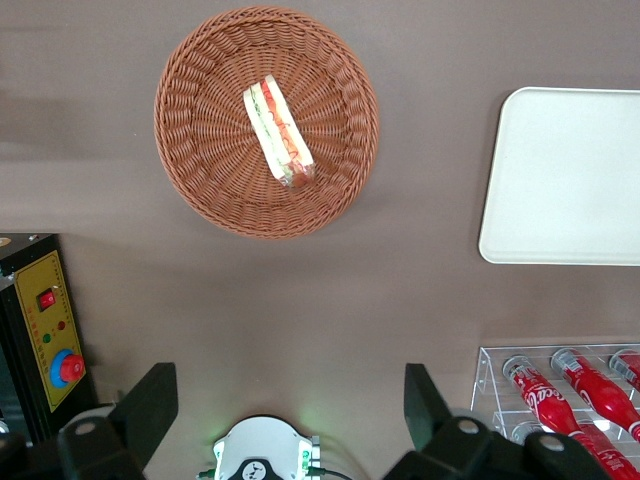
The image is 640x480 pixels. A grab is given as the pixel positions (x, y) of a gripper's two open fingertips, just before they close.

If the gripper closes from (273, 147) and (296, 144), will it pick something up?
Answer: No

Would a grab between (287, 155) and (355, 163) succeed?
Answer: No

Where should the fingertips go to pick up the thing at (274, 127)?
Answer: [[253, 147], [302, 119]]

